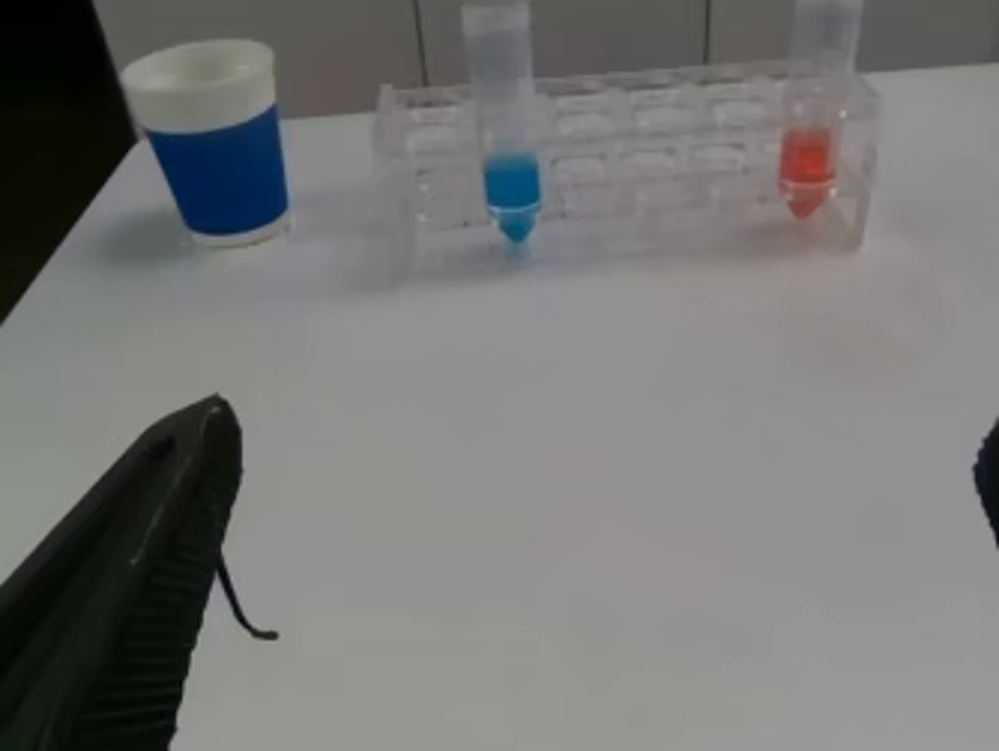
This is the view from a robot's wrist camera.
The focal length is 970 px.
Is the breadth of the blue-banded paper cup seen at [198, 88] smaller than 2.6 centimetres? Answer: nope
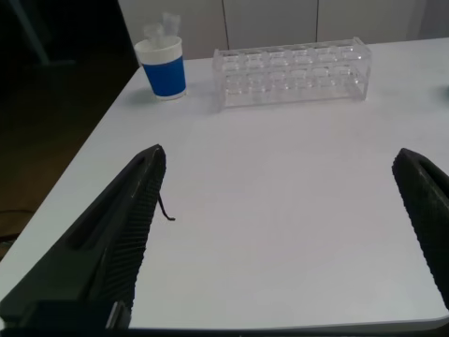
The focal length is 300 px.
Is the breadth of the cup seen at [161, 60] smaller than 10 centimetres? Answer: yep
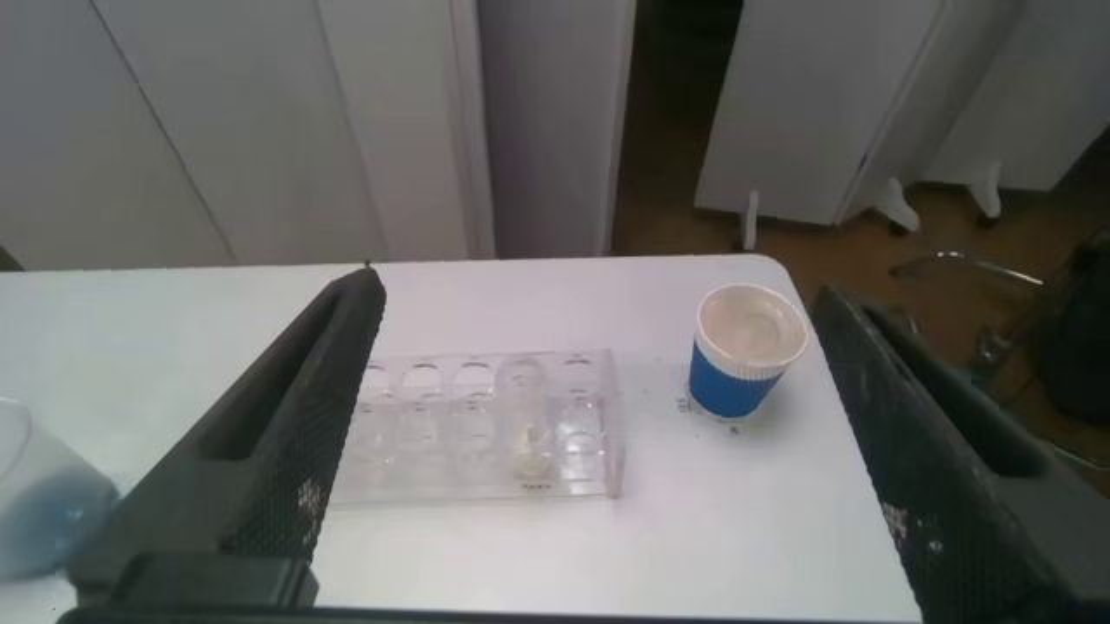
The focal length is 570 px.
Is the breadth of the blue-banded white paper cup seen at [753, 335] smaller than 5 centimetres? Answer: nope
